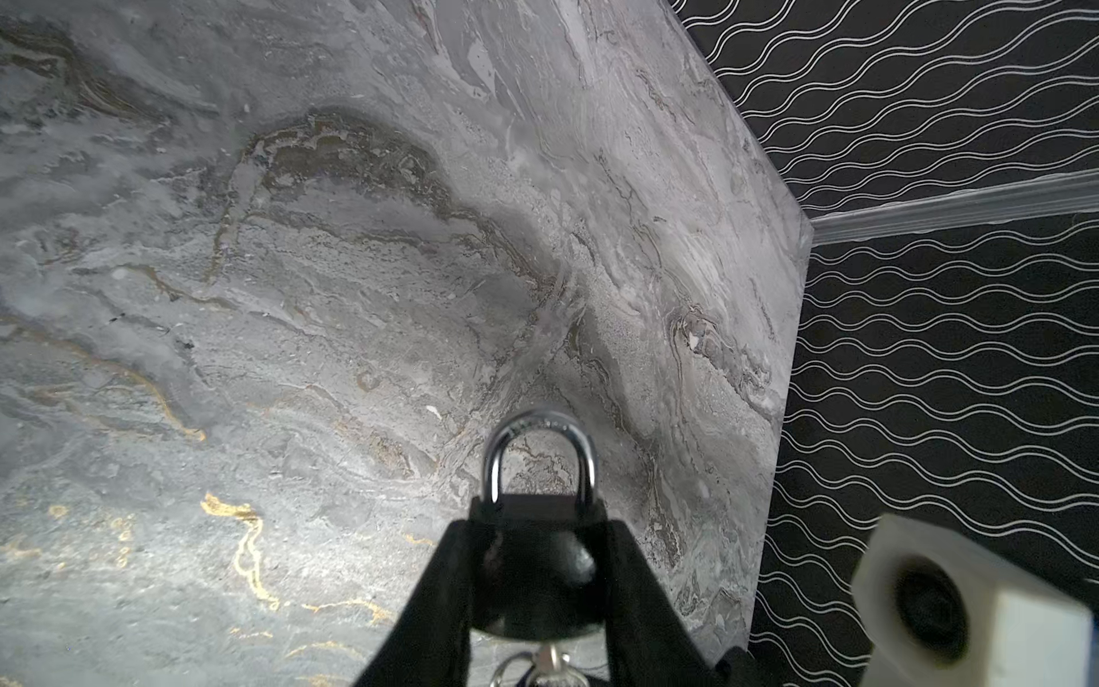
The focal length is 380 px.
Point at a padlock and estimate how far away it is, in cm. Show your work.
Position in the image: (540, 585)
Opposite edges: (471, 524), (604, 524)
Size in the image = 604 − 471 = 133 px
True size ≈ 2.9 cm
Distance = focal length × true size / size in the image = 380 × 2.9 / 133 = 8.3 cm
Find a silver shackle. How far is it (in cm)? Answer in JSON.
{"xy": [540, 418], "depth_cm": 8.5}
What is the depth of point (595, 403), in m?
0.37
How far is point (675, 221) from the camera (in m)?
0.45
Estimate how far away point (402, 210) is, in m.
0.26
